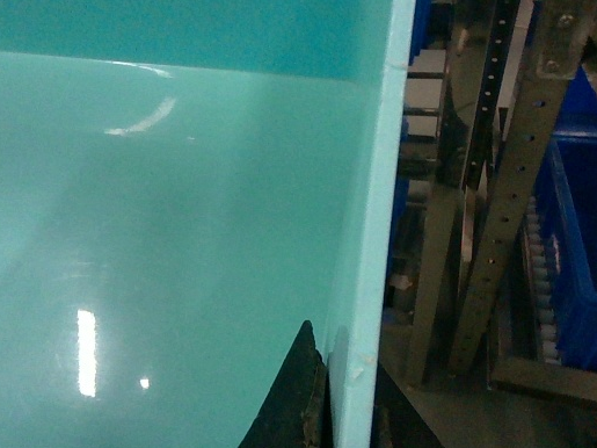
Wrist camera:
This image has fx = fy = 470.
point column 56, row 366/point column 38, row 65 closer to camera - Point column 56, row 366
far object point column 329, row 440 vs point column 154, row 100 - Point column 154, row 100
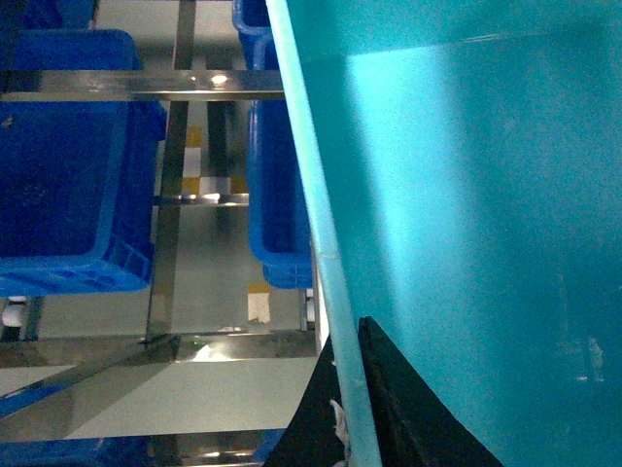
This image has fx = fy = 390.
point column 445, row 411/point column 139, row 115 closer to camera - Point column 445, row 411
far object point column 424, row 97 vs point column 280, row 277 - Point column 280, row 277
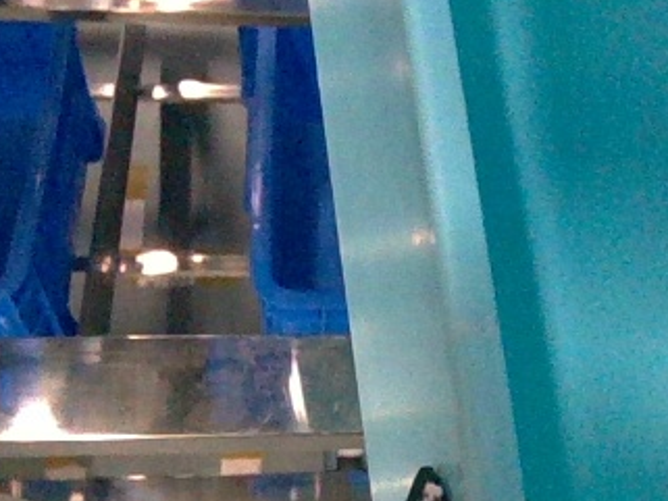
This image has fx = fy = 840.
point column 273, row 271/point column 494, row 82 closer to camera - Point column 494, row 82
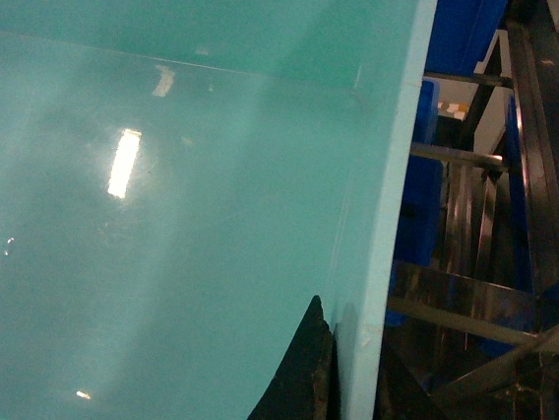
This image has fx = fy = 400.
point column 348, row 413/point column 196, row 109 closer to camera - Point column 348, row 413
